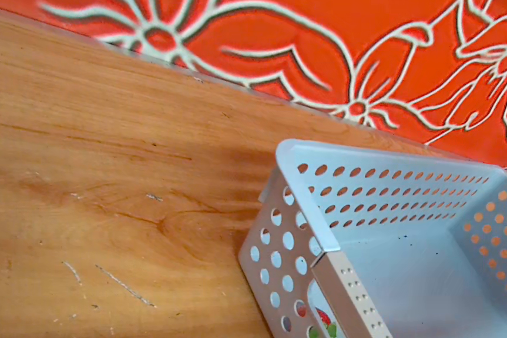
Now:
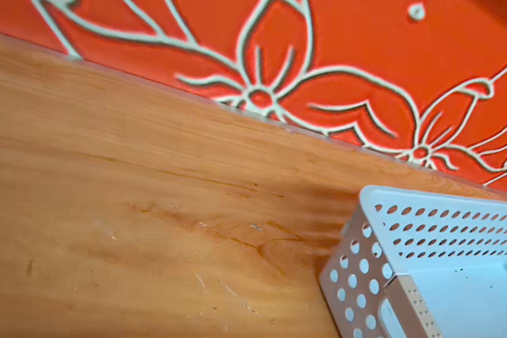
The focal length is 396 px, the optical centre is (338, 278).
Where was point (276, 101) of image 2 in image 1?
[181, 43]
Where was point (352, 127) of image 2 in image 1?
[278, 78]
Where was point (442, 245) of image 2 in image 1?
[383, 210]
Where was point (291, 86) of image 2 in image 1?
[198, 24]
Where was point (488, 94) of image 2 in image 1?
[427, 41]
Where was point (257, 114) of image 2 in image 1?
[157, 60]
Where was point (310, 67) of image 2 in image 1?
[219, 1]
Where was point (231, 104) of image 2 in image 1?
[122, 46]
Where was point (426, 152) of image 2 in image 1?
[364, 108]
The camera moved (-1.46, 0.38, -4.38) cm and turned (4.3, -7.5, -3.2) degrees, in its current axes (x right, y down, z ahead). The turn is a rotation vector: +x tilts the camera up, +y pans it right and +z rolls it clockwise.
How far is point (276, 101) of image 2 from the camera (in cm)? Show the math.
Same point in image 1: (181, 43)
Lens distortion: small, but non-square pixels can throw off triangulation
Depth ≈ 41.0 cm
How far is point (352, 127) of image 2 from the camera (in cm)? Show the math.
Same point in image 1: (278, 78)
Lens distortion: small, but non-square pixels can throw off triangulation
Depth ≈ 46.5 cm
